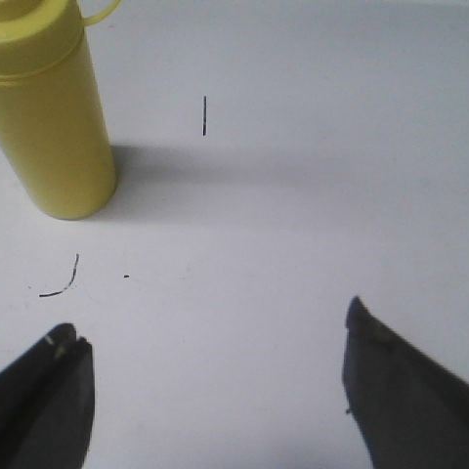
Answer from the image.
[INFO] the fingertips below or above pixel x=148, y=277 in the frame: below
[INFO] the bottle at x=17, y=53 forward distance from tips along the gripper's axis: 118 millimeters
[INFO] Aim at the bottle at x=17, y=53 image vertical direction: up
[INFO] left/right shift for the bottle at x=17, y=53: 84 millimeters to the left
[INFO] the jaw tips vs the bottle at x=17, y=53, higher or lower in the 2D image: lower
